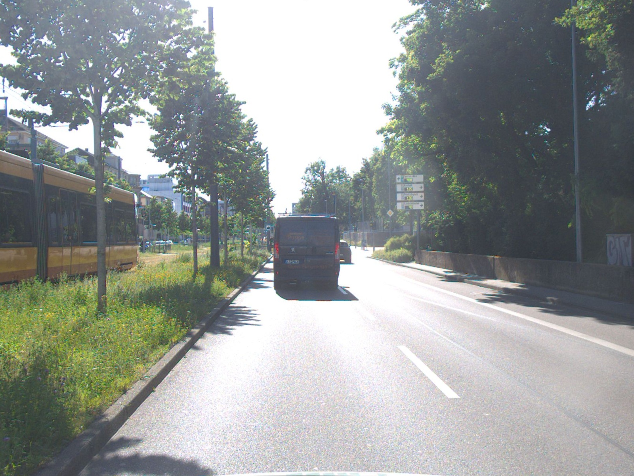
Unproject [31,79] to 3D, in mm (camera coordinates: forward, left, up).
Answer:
(9677, 4364, 2315)

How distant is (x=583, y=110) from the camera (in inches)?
786

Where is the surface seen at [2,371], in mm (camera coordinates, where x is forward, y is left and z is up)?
(6061, 3012, -1219)

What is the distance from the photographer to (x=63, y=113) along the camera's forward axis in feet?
31.2

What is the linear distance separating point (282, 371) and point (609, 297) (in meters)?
10.9

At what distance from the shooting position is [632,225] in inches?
705

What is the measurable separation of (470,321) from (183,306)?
533 cm

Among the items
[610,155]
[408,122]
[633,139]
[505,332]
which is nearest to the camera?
[505,332]

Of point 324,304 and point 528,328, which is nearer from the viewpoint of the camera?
point 528,328

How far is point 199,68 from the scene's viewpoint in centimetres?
978

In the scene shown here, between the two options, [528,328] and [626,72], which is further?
[626,72]

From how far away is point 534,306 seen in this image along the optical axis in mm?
14930

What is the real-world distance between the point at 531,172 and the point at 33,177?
60.5 feet

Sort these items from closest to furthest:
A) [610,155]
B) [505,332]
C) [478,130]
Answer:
[505,332], [610,155], [478,130]

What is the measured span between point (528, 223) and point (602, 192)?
5408 mm

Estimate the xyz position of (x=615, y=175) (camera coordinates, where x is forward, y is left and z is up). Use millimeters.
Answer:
(15228, -7036, 1406)

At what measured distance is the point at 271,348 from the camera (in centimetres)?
893

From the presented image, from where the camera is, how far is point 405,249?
143 ft

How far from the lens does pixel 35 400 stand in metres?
4.79

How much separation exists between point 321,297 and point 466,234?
19674 millimetres

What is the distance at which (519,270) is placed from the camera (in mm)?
21482

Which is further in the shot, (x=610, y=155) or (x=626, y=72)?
(x=610, y=155)

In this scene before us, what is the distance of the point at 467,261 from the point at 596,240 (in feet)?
25.4
